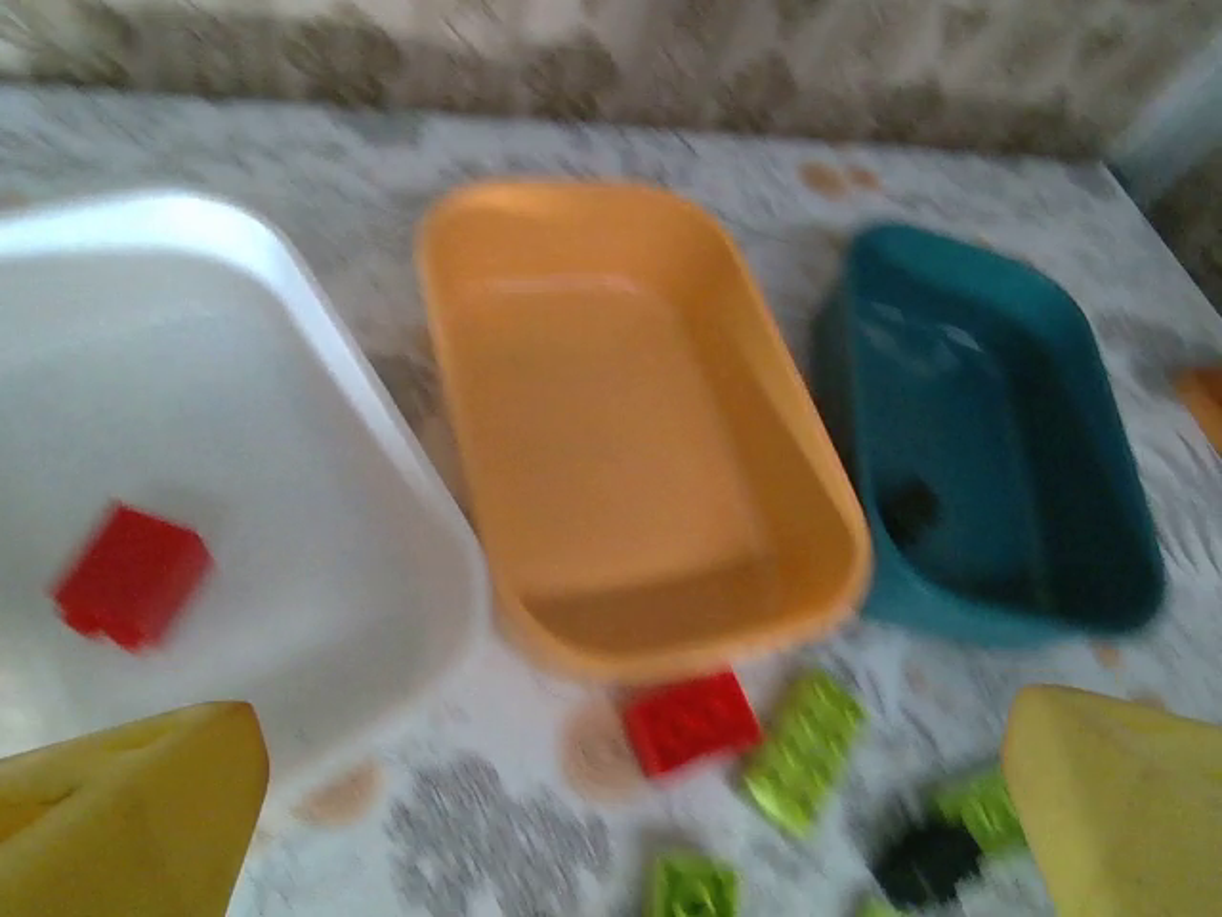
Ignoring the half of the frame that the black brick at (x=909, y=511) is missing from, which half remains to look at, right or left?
right
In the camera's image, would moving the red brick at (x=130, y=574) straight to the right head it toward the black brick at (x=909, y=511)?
yes
